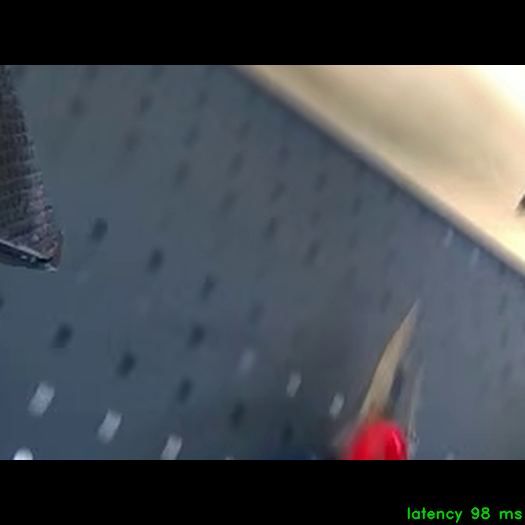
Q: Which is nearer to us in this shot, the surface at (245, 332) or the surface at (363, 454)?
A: The surface at (363, 454).
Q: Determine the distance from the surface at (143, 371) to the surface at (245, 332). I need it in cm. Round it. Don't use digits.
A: Five centimetres.
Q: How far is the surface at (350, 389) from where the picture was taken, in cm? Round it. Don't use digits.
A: Thirty-four centimetres.
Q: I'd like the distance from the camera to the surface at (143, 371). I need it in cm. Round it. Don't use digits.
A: Twenty-eight centimetres.
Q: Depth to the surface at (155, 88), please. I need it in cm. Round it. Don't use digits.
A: Thirty-six centimetres.
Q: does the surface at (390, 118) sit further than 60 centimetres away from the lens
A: No.
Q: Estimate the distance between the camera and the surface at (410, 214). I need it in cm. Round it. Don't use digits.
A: Forty-four centimetres.
